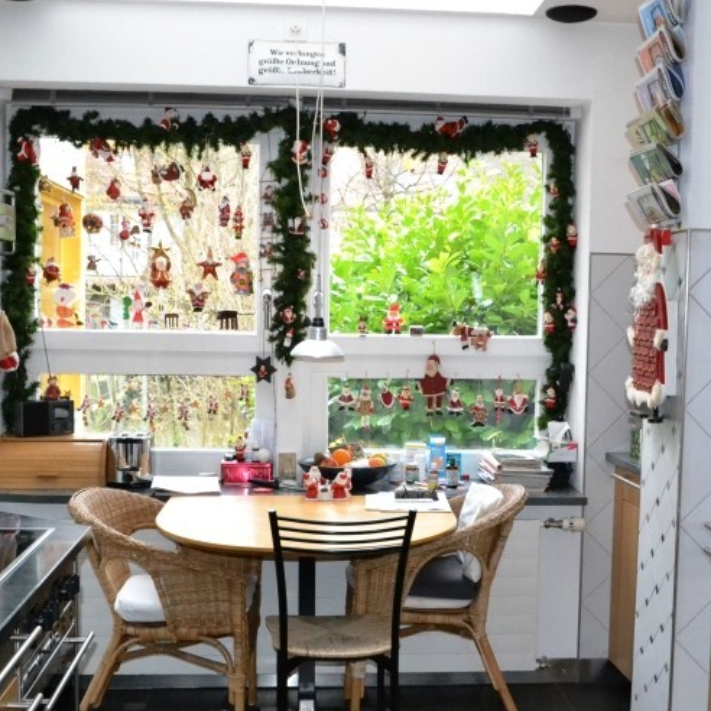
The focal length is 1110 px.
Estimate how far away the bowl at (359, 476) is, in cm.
437.3
